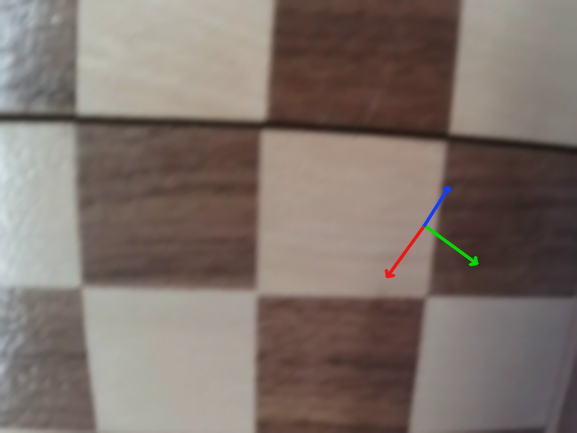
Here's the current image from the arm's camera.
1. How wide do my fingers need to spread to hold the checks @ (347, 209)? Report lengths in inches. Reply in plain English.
My estimate is 1.2 inches.
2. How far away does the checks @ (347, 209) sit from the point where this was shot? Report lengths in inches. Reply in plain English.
It's 3.8 inches away.
